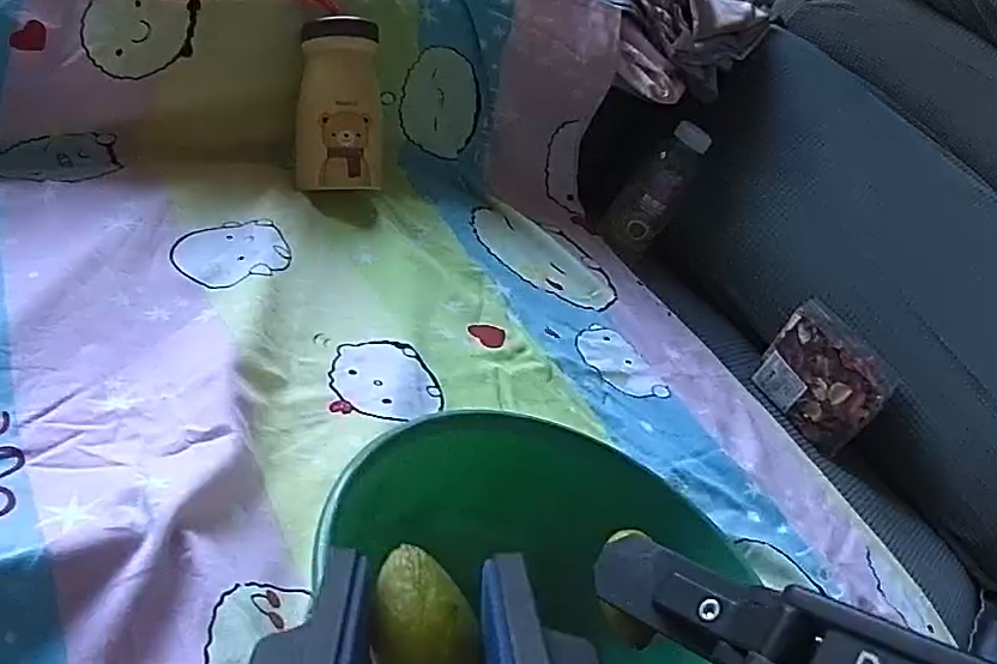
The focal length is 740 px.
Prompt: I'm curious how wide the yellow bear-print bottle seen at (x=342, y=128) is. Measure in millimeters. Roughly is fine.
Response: around 60 millimeters

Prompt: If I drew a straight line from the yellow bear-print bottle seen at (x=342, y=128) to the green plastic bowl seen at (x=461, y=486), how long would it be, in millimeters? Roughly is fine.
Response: around 316 millimeters

